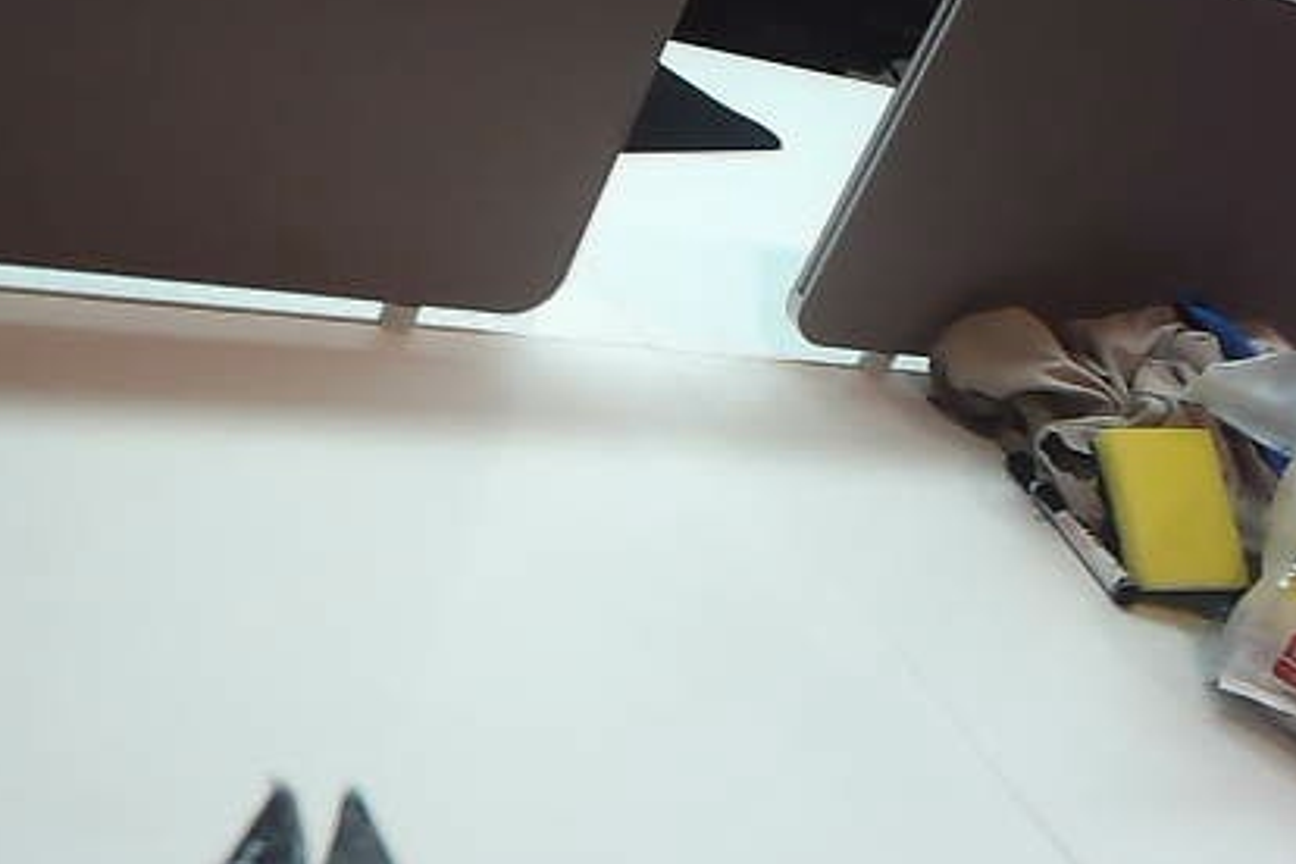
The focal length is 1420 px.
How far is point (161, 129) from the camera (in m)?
0.746
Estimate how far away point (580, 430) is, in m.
0.855
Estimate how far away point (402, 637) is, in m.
0.646
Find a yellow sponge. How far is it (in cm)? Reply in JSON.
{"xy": [1159, 471], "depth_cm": 91.3}
